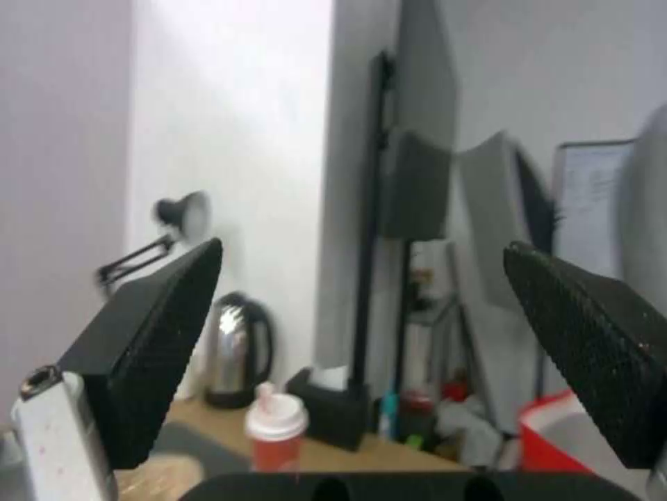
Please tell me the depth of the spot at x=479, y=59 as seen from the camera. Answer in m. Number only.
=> 2.87
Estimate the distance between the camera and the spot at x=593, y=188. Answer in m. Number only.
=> 2.20
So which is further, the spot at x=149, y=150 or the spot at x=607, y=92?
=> spot at x=607, y=92
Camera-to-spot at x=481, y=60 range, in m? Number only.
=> 2.86
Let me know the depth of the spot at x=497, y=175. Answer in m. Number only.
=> 1.55
